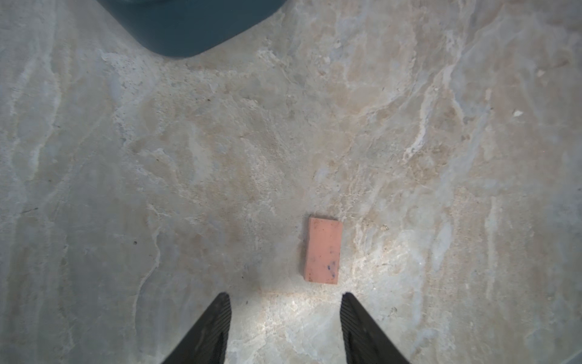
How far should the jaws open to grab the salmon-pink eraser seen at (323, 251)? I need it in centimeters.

2.6

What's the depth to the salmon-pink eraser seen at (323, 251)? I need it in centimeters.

15.2

